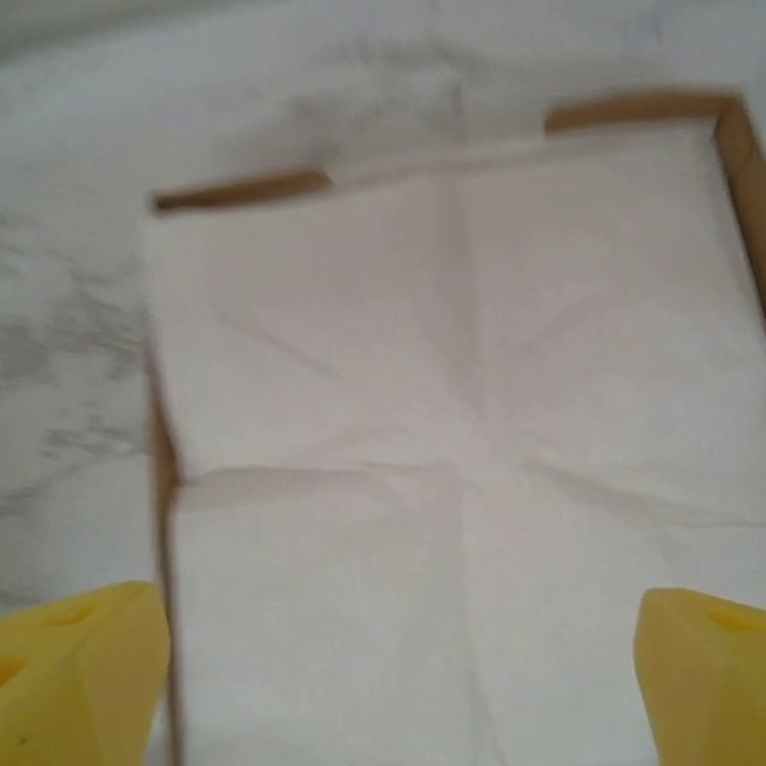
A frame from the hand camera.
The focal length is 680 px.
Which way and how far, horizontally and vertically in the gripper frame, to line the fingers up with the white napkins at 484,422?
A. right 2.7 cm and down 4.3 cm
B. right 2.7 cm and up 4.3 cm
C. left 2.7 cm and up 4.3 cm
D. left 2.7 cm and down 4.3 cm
A
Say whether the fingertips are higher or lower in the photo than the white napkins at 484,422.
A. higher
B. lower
B
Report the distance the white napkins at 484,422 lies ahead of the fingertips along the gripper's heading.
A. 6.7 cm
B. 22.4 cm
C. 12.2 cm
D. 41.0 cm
C
